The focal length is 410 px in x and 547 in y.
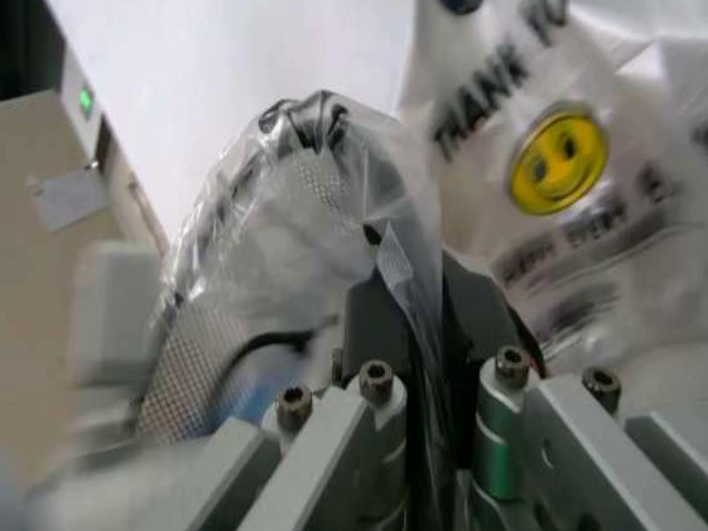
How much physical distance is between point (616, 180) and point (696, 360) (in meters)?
0.151

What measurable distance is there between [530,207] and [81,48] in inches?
38.63

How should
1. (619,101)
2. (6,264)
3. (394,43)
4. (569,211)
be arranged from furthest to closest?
1. (6,264)
2. (394,43)
3. (569,211)
4. (619,101)

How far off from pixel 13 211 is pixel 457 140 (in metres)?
2.036

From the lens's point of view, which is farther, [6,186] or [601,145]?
[6,186]

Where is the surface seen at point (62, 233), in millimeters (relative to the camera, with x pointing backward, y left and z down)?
(-1836, 1283, -104)

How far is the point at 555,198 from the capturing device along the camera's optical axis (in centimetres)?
38.6

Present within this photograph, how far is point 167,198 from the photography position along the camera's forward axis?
0.882 metres

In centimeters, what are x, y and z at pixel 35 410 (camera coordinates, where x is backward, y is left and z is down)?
(-160.5, 122.4, 41.9)

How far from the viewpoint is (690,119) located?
286mm

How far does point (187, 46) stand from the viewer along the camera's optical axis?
0.698 meters

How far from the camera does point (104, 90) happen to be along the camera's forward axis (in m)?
0.910

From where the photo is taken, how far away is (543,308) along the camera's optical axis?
438mm

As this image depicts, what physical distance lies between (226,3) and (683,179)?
1.940ft

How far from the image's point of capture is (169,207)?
0.888 m

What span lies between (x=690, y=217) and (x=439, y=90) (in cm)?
23.2

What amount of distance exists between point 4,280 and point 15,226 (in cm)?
18.9

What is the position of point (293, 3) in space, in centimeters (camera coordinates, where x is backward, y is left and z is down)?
(-54.0, 7.9, -25.8)

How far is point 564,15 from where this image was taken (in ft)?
0.914

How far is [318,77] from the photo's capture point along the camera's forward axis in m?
0.550

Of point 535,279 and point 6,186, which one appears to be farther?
point 6,186

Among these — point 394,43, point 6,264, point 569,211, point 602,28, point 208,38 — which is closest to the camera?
point 602,28

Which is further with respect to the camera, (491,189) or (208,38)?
(208,38)
